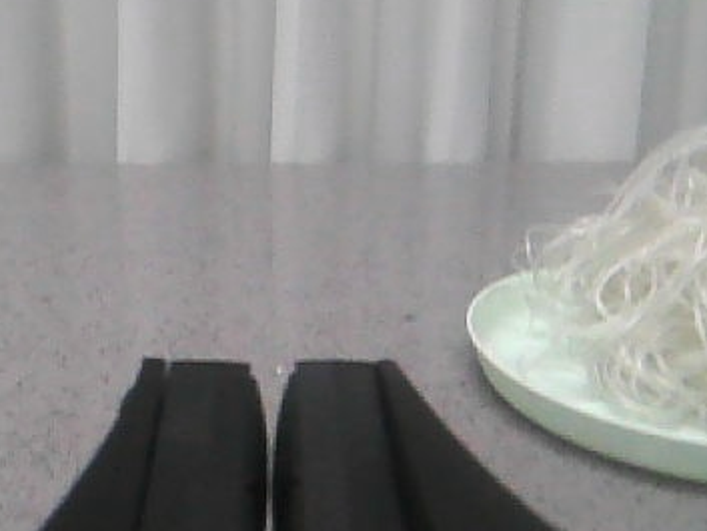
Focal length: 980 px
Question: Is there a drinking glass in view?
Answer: No, there isn't one.

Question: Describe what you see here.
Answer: A pale green plate heaped with translucent, noodle-like strands sits on a speckled grey surface to the right of two black gripper fingers, with a whitish curtain-like backdrop behind.

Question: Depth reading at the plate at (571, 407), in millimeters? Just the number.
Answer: 358

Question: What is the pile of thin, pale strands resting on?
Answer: The strands are resting on a pale green plate.

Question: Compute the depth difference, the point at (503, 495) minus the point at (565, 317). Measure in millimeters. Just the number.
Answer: -366

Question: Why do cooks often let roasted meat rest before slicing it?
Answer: Resting helps the meat hold on to more of its juices when it is cut.

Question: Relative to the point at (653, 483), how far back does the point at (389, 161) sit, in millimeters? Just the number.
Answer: 482

